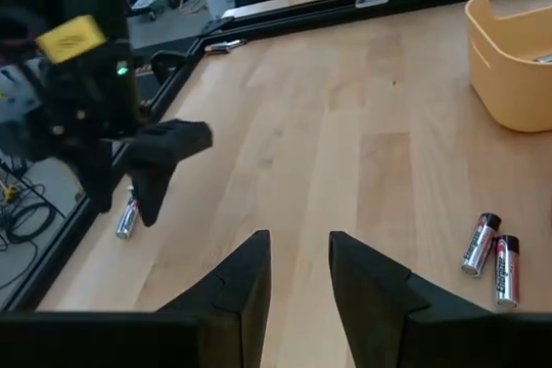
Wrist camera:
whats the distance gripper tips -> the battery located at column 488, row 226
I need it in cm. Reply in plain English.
19.2 cm.
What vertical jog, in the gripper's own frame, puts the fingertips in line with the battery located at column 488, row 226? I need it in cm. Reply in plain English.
You'd move 5.2 cm down.
